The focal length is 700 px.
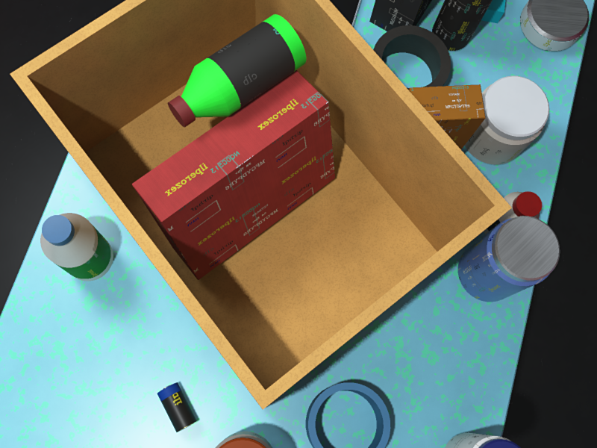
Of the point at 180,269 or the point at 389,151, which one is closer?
the point at 389,151

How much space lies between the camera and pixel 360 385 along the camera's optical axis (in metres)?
0.789

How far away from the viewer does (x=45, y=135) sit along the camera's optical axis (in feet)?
5.007

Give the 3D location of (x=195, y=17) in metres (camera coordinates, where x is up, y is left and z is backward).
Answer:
(0.234, 0.117, -0.797)

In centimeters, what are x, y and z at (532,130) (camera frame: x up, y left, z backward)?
(11.0, -27.6, -82.7)

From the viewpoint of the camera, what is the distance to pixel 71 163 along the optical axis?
34.93 inches

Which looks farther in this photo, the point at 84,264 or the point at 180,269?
the point at 180,269

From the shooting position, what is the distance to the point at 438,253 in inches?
25.78

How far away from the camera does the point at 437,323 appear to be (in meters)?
0.860

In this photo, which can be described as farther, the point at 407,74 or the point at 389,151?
the point at 407,74

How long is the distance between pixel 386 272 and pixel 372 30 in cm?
33.5

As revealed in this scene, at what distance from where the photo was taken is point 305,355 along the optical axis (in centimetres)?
83.9

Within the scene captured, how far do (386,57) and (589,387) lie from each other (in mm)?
893

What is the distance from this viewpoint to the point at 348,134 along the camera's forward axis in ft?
2.888

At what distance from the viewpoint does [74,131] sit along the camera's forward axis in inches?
32.56

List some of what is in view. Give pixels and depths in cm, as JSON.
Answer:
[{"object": "bottle", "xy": [240, 72], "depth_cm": 70.1}, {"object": "jar", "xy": [509, 259], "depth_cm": 73.8}, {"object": "battery", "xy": [177, 407], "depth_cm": 79.4}, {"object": "can", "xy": [554, 23], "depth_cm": 93.5}]

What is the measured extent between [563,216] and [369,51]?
0.993m

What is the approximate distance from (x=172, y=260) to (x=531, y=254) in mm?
419
